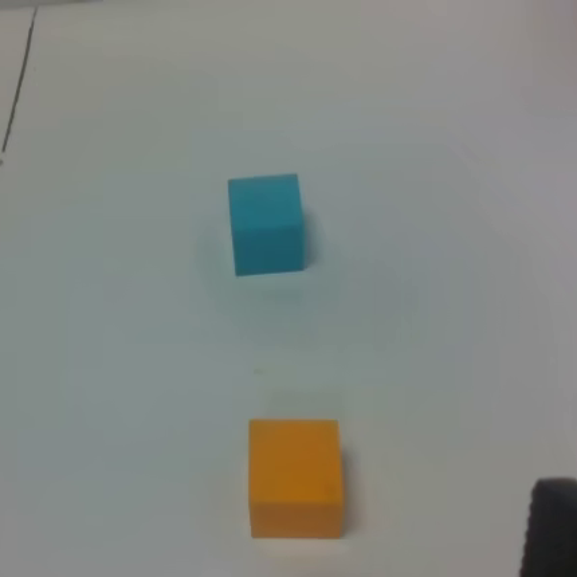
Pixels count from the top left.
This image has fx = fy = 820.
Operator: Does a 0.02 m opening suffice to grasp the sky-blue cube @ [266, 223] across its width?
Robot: no
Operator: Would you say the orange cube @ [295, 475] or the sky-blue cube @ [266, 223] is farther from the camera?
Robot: the sky-blue cube
